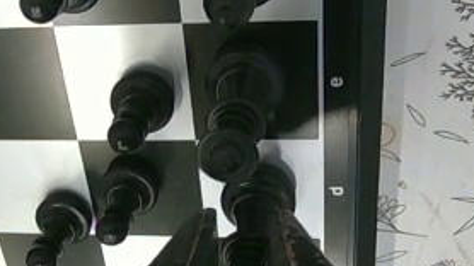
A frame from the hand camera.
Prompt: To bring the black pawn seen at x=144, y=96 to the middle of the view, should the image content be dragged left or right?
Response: right

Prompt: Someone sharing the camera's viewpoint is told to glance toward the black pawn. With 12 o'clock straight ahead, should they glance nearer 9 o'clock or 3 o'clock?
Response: 9 o'clock

